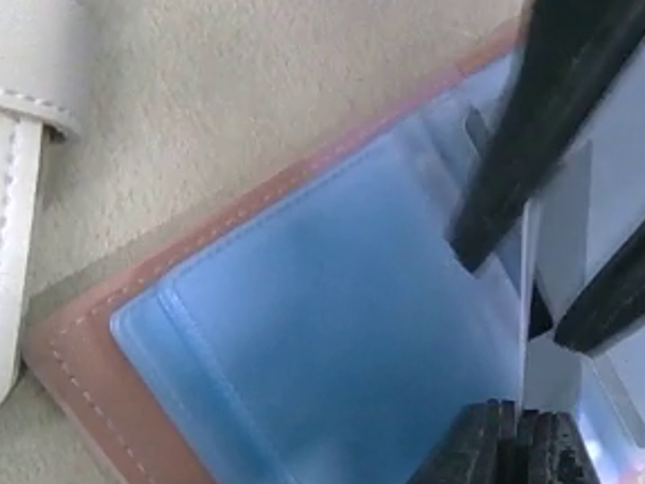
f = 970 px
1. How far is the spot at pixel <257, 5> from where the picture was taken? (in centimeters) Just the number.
19.3
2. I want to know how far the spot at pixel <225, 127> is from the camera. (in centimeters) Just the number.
18.9
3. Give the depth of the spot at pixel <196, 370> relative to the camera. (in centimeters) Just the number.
17.2
